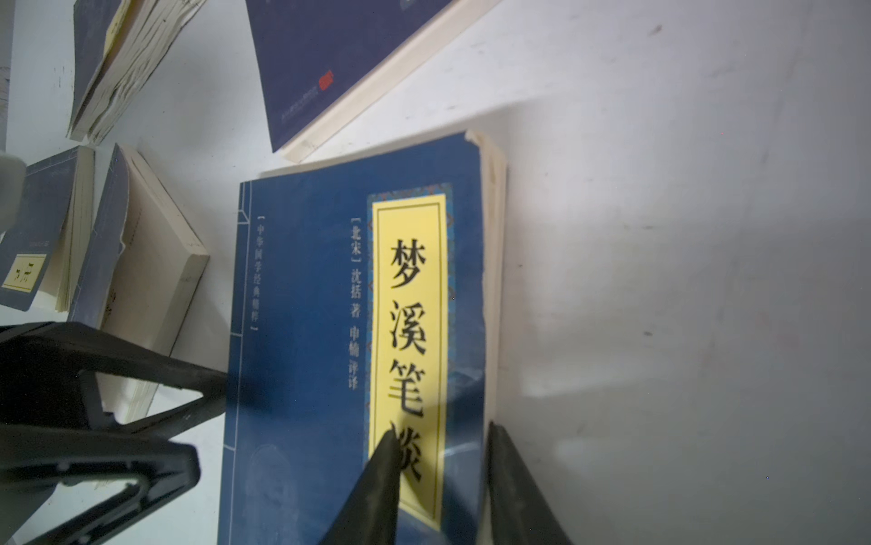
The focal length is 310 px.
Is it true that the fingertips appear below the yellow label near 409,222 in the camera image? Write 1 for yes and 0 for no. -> 1
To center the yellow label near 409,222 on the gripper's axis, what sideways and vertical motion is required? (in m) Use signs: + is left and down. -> [0.008, -0.059]
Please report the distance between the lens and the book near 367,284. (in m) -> 0.101
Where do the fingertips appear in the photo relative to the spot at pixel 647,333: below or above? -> below
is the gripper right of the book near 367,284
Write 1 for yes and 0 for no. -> 1
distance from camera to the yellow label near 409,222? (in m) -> 0.093
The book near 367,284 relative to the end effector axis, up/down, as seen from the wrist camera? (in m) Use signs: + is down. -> -0.039
